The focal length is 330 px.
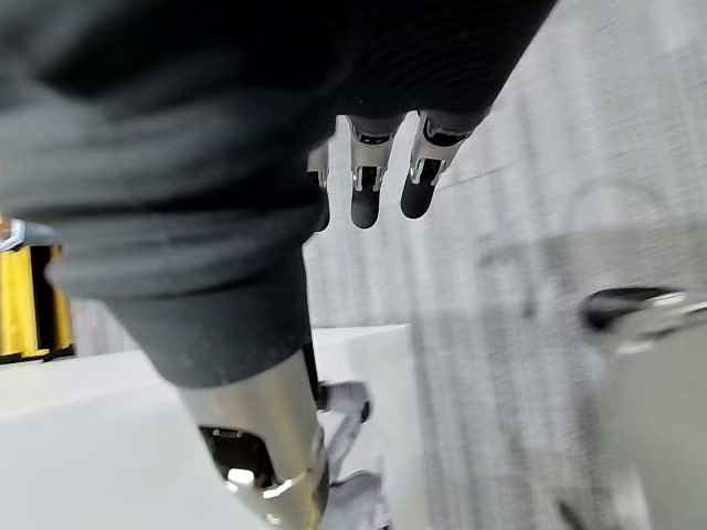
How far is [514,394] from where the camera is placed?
0.546 m

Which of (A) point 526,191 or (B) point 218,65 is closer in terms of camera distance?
(B) point 218,65

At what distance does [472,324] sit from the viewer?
582 millimetres

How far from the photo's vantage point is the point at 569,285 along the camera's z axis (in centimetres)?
49.9

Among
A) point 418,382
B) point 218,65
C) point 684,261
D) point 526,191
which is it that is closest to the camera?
point 218,65

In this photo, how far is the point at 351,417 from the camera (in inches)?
18.15

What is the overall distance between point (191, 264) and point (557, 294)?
1.892 feet

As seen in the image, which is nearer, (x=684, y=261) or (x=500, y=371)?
(x=684, y=261)

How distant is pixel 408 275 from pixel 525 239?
209 millimetres

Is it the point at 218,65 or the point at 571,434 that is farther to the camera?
the point at 571,434

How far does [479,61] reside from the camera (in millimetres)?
60

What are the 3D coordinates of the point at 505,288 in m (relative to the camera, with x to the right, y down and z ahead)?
(0.268, 0.013, 0.550)

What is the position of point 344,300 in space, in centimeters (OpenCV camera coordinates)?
(0.3, 4.6, 75.2)

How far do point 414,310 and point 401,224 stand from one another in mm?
170

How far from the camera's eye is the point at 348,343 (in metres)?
0.478

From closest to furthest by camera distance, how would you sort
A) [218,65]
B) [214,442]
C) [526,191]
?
[218,65]
[214,442]
[526,191]

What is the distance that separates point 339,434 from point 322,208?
430 mm

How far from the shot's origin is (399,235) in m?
0.658

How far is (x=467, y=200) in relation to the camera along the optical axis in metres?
0.579

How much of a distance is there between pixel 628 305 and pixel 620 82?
0.308m

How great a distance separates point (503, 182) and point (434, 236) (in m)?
0.141

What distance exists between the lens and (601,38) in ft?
1.512

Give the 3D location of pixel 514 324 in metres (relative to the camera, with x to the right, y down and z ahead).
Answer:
(0.279, 0.071, 0.544)
